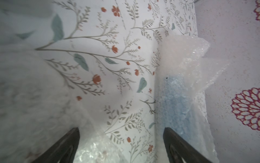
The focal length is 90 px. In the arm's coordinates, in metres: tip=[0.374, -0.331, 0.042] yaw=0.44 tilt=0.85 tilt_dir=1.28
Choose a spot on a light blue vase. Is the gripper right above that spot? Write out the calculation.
Light blue vase: pixel (175, 107)
Spot straight below the gripper: (109, 123)
Error right in the image ≈ 0.113 m
Error up in the image ≈ 0.014 m
Image right, in the arm's axes = (cos(yaw), sin(yaw)) = (cos(0.44), sin(0.44)) = (0.905, 0.426)
Image up, in the arm's axes = (-sin(yaw), cos(yaw)) = (-0.426, 0.905)
Move = error right × image right + error up × image up = 0.113 × (0.905, 0.426) + 0.014 × (-0.426, 0.905) = (0.096, 0.061) m
Target = tip + move = (0.374, -0.331) + (0.096, 0.061) = (0.470, -0.270) m
Distance to move = √(0.096² + 0.061²) = 0.114 m
Lined up (within 0.02 m)? 0.114 ≥ 0.02, so no
